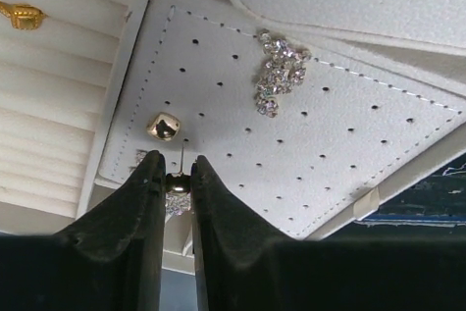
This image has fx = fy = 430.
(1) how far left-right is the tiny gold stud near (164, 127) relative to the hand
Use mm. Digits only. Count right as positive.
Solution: -4
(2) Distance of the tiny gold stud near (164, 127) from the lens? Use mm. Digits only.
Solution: 147
